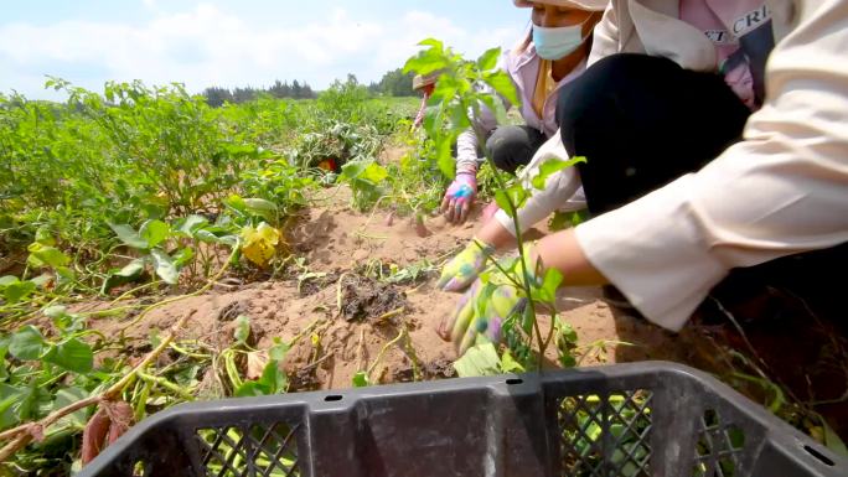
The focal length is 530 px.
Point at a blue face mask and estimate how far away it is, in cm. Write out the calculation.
Location: (557, 40)
Endpoints: (533, 43), (587, 36)
Size in the image = sqrt((587 - 533)**2 + (43 - 36)**2) = 54 px
True size ~ 13.2 cm
Depth = focal length * true size / size in the image = 530 * 13.2 / 54 = 129.6 cm
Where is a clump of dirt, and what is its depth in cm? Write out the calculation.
Location: (370, 299)
Endpoints: (341, 294), (406, 305)
Size in the image = sqrt((406 - 341)**2 + (305 - 294)**2) = 66 px
True size ~ 12.1 cm
Depth = focal length * true size / size in the image = 530 * 12.1 / 66 = 97.2 cm
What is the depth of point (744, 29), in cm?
82.2
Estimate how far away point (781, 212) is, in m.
0.611
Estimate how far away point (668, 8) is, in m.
0.893
